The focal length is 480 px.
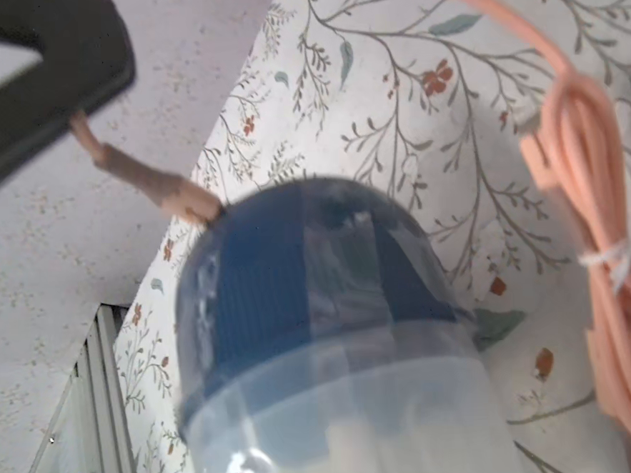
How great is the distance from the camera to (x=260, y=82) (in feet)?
1.15

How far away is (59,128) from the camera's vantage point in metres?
0.10

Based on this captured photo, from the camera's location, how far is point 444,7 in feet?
0.73

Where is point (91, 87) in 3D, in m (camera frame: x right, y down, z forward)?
(-0.042, -0.026, 0.101)

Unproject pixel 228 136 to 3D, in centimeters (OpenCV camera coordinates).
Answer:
(-6.0, -6.5, 36.6)

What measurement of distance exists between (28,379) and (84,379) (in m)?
0.07

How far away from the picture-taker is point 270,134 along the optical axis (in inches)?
12.59

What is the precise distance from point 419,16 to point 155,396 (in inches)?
11.45

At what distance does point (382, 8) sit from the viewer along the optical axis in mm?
260

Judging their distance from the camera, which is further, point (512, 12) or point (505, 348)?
point (512, 12)

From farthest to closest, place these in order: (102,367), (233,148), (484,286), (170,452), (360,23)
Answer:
(102,367)
(233,148)
(170,452)
(360,23)
(484,286)

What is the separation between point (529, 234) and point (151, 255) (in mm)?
417

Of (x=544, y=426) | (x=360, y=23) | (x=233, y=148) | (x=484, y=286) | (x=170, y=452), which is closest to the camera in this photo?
(x=544, y=426)

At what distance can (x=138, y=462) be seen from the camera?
353 millimetres

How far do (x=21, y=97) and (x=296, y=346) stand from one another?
6.5cm

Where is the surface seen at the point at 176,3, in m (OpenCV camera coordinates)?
(-0.105, -0.167, 0.413)

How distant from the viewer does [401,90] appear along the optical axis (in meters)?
0.23

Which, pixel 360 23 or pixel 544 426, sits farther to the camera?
pixel 360 23

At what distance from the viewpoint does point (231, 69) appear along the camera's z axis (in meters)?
0.45

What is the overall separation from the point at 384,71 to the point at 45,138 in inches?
7.03

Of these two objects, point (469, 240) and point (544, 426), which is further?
point (469, 240)

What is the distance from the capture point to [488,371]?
6.10 inches
